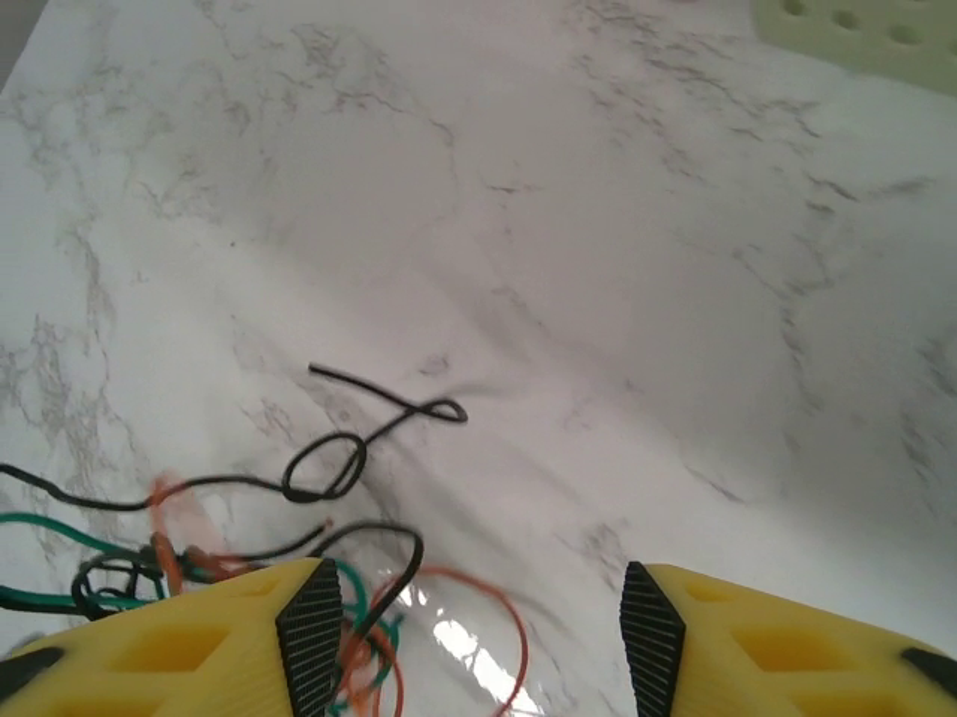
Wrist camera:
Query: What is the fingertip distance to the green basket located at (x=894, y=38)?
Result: From the fingertips, the distance to the green basket located at (x=894, y=38) comes to 7 in.
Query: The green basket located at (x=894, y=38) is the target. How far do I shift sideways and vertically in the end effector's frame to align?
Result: In the tool frame, pointing the fingers straight at the green basket located at (x=894, y=38) calls for a shift of 4 in to the right and 3 in up.
